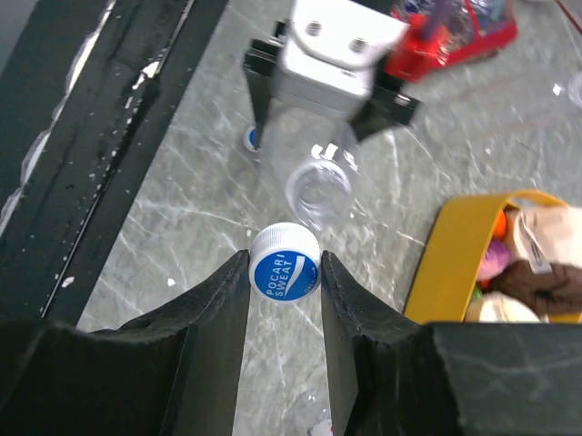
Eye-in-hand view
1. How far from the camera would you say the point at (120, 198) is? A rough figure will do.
Estimated at 39 cm.
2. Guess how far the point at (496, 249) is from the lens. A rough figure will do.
Close to 44 cm.
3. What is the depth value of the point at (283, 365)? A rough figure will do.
It's roughly 47 cm from the lens.
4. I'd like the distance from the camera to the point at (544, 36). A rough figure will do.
Roughly 58 cm.
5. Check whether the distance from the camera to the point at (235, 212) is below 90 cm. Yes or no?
yes
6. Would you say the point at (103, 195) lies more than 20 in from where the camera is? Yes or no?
no
